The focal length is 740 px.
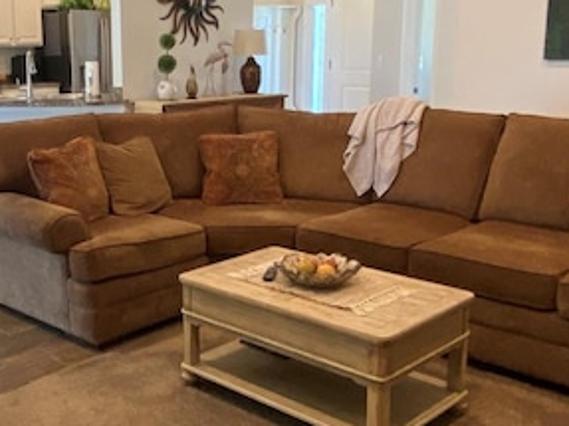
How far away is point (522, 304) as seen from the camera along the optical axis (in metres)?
3.09

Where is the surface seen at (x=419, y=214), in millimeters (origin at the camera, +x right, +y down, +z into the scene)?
(648, 8, 3852)

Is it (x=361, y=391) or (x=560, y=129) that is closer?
(x=361, y=391)

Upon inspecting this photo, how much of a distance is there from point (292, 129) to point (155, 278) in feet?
4.73

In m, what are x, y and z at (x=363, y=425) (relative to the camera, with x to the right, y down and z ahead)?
(0.25, 0.70, 2.54)

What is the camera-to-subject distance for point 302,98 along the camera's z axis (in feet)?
34.3

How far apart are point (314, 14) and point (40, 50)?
12.2 ft

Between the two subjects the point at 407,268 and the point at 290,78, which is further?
the point at 290,78

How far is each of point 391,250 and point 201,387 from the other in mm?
1039

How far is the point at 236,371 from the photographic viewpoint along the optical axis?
9.52 feet

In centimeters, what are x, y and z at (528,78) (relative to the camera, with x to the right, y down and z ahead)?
(152, -86, 507)

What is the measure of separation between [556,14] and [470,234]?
211 cm

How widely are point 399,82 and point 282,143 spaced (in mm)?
2611

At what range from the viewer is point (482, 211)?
3.82 meters

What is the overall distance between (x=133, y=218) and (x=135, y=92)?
2732 mm

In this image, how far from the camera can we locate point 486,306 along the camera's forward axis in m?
3.18

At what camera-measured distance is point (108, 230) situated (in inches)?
132

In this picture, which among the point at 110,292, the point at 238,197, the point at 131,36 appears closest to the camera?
the point at 110,292

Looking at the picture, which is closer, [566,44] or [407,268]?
[407,268]

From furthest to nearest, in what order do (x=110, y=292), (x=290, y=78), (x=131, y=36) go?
(x=290, y=78) > (x=131, y=36) > (x=110, y=292)

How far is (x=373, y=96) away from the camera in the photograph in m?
7.42

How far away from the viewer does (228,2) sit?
692cm

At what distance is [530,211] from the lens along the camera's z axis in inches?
144
